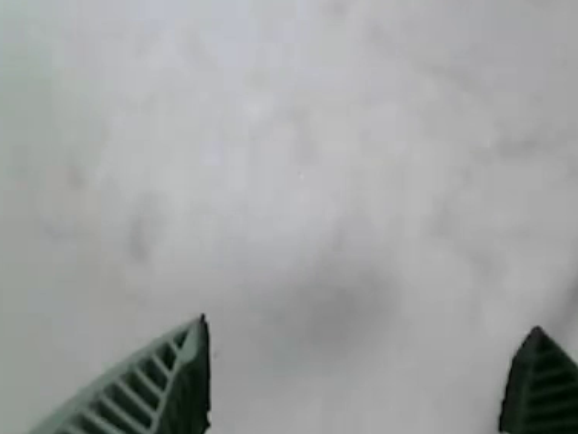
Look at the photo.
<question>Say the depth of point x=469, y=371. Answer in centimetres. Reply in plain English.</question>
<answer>The camera is separated from point x=469, y=371 by 16.4 centimetres.</answer>
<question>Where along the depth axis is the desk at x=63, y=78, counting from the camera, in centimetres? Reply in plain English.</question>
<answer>In this image, the depth of the desk at x=63, y=78 is roughly 20.2 centimetres.</answer>
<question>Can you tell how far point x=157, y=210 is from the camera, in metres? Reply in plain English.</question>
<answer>Point x=157, y=210 appears at a camera distance of 0.187 metres.</answer>
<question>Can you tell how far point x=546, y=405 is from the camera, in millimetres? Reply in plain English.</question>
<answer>Measured from the camera, point x=546, y=405 is 107 millimetres away.</answer>
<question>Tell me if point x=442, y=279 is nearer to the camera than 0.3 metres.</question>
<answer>yes</answer>
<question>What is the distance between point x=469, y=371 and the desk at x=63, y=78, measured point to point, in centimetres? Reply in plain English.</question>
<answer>distance from point x=469, y=371 to the desk at x=63, y=78 is roughly 13.8 centimetres</answer>
